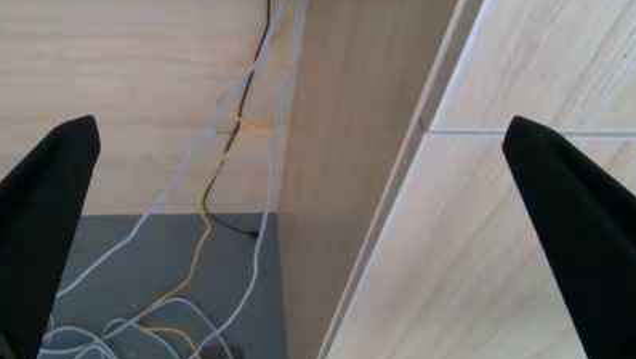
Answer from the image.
Looking at this photo, what's the depth of the spot at pixel 253,350? Reply in plain English.
In camera coordinates, the spot at pixel 253,350 has a depth of 108.0 centimetres.
From the camera, how far is the spot at pixel 63,157? Reply in plain English.
In camera coordinates, the spot at pixel 63,157 has a depth of 10.2 centimetres.
What's the depth to the spot at pixel 210,241? Reply in plain English.
In this image, the depth of the spot at pixel 210,241 is roughly 118.6 centimetres.
Camera distance of the cupboard located at 588,64? Reply in plain English.
The camera is separated from the cupboard located at 588,64 by 38.6 centimetres.
Under 61 centimetres from the camera, the spot at pixel 547,77?
yes
Straight-line distance, the cupboard located at 588,64 to the spot at pixel 210,241? Reply in plain English.
A straight line from the cupboard located at 588,64 to the spot at pixel 210,241 would be 93.7 centimetres long.
Farther one, the spot at pixel 582,4 or the spot at pixel 72,77? Reply in plain English.
Of the two, the spot at pixel 582,4 and the spot at pixel 72,77, the farther is the spot at pixel 72,77.
